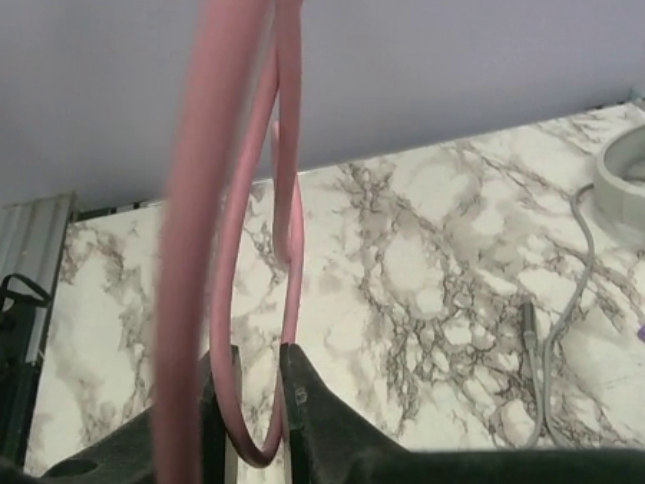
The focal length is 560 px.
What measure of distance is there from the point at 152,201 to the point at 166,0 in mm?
236

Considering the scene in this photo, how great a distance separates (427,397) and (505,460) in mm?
410

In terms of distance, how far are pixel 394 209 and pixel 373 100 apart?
17.2 centimetres

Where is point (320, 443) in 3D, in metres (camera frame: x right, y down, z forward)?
(0.000, 0.029, 0.080)

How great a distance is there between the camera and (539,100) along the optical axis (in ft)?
2.52

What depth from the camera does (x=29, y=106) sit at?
62.4 cm

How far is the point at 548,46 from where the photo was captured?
2.382ft

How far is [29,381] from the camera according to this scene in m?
0.46

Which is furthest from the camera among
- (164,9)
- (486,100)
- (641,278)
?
(486,100)

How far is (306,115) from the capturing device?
70.3 cm

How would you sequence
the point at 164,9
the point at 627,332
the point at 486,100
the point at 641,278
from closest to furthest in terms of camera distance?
1. the point at 627,332
2. the point at 641,278
3. the point at 164,9
4. the point at 486,100

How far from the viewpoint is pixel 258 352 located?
0.47m

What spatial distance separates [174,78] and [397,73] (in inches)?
10.43

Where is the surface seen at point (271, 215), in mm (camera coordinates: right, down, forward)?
(-57, -29, 624)

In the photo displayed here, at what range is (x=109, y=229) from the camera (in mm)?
634

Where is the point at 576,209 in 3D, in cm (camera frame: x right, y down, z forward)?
(25.1, -3.1, 58.0)

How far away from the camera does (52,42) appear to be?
59.0 centimetres

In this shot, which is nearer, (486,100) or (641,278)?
(641,278)

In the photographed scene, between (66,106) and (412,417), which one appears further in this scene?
(66,106)

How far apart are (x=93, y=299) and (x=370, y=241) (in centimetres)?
28.4

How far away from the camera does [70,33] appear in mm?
590

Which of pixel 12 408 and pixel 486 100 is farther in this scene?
pixel 486 100

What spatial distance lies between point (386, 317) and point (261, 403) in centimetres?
13.3
